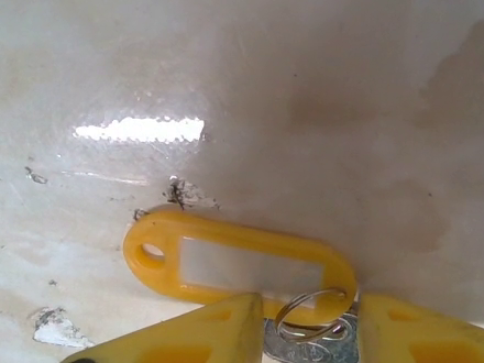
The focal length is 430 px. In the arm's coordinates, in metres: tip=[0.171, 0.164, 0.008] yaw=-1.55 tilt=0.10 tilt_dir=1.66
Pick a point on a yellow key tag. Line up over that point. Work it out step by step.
Yellow key tag: at (189, 257)
Where the gripper would land: (311, 312)
Gap right in the image ≈ -0.026 m
Gap up in the image ≈ 0.012 m
Image right, in the arm's axes = (cos(yaw), sin(yaw)) = (cos(-1.55), sin(-1.55)) = (0.021, -1.000)
Image up, in the arm's axes = (-sin(yaw), cos(yaw)) = (1.000, 0.021)
Move = gap right × image right + gap up × image up = -0.026 × (0.021, -1.000) + 0.012 × (1.000, 0.021) = (0.011, 0.026) m
New position = tip + move = (0.171, 0.164) + (0.011, 0.026) = (0.182, 0.190) m
Length of the move = √(0.011² + 0.026²) = 0.028 m
Already lined up (within 0.02 m)? 0.028 ≥ 0.02, so no
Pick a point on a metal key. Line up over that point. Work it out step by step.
Metal key: at (311, 362)
Where the gripper would land: (311, 312)
Gap right in the image ≈ 0.001 m
Gap up in the image ≈ -0.019 m
Image right, in the arm's axes = (cos(yaw), sin(yaw)) = (cos(-1.55), sin(-1.55)) = (0.021, -1.000)
Image up, in the arm's axes = (-sin(yaw), cos(yaw)) = (1.000, 0.021)
Move = gap right × image right + gap up × image up = 0.001 × (0.021, -1.000) + (-0.019) × (1.000, 0.021) = (-0.019, -0.001) m
New position = tip + move = (0.171, 0.164) + (-0.019, -0.001) = (0.152, 0.163) m
Length of the move = √((-0.019)² + (-0.001)²) = 0.019 m
Already lined up (within 0.02 m)? 0.019 < 0.02, so yes
